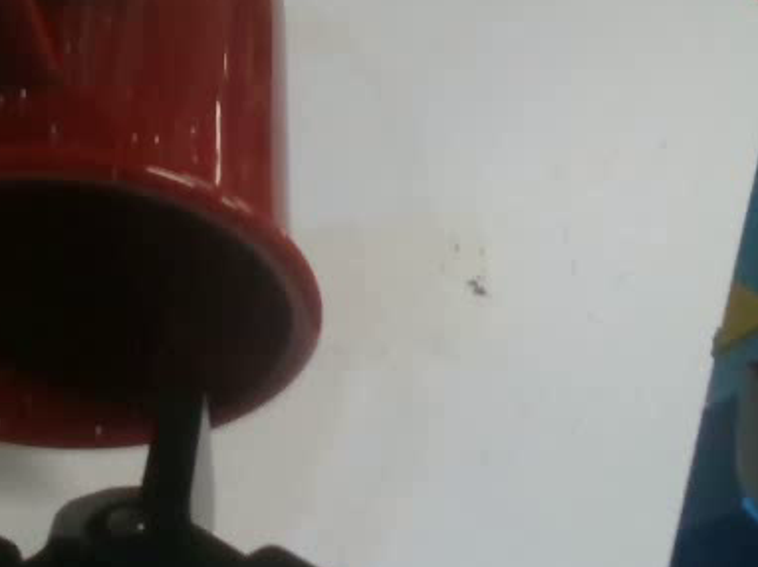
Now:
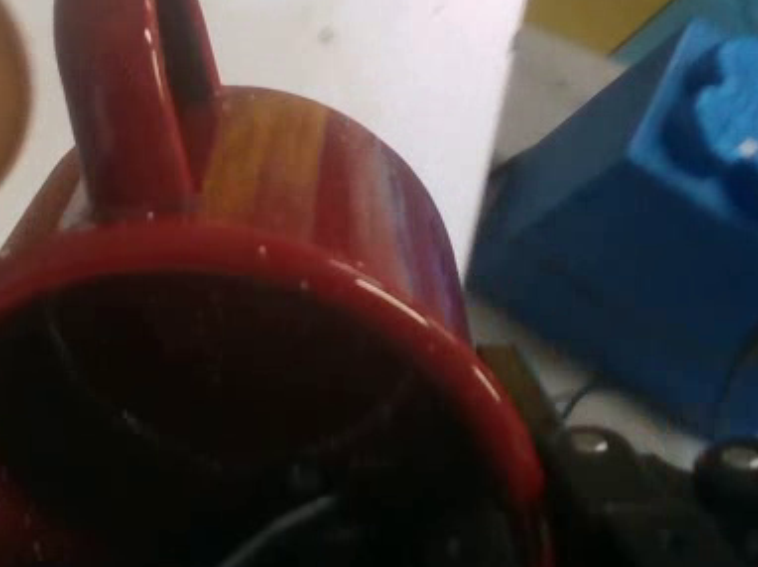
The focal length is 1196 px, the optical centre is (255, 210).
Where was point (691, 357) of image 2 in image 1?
out of view
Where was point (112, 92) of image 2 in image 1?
moved
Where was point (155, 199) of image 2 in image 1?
moved
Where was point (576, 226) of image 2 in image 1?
out of view
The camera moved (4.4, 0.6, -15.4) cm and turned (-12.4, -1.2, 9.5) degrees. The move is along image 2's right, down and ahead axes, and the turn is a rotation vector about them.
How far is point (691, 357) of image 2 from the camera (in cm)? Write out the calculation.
Same point in image 1: out of view, so can't triangulate
Depth ≈ 101.3 cm
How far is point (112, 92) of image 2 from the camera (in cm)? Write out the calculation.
Same point in image 1: it moved, so can't triangulate
Depth ≈ 13.4 cm
